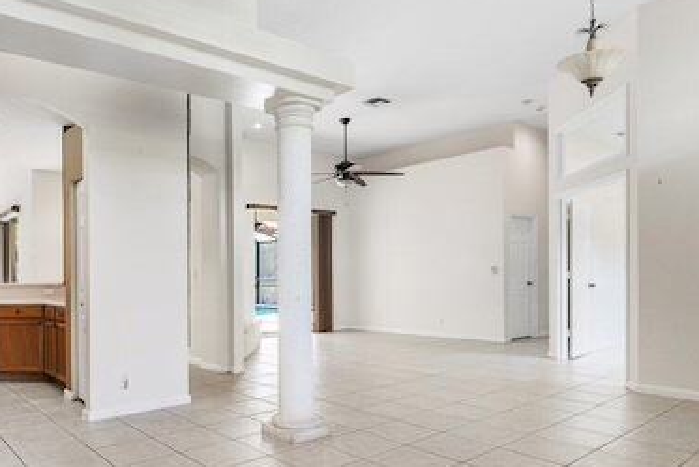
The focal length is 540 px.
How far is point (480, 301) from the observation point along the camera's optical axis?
9455mm

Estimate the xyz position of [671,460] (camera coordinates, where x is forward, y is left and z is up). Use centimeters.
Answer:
(376, -201, -145)

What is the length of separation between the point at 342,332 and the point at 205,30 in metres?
8.01

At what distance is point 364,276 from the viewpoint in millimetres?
11041

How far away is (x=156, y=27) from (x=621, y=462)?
12.6ft

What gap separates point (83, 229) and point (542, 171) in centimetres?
816

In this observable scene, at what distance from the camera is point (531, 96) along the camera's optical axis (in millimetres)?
8163

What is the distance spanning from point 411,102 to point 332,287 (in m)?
4.20

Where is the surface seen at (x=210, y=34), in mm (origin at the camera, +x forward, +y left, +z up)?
(3156, 833, 1171)

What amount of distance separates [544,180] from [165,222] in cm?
760

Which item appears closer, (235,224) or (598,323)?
(235,224)

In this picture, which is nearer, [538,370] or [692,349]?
[692,349]

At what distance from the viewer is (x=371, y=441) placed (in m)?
3.87

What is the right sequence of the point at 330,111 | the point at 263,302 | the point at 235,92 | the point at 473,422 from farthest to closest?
the point at 263,302 → the point at 330,111 → the point at 473,422 → the point at 235,92

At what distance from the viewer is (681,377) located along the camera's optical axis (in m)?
5.49

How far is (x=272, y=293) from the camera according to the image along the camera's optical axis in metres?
16.8

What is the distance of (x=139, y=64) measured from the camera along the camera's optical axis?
310cm

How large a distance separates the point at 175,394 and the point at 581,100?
563 centimetres

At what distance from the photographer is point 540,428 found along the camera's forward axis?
4.37 metres

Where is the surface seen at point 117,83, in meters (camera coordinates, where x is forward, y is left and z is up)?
(4.36, 1.96, 1.26)

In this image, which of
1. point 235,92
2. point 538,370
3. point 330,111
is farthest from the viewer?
point 330,111

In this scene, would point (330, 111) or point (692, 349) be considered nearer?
point (692, 349)

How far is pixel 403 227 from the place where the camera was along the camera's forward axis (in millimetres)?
10465
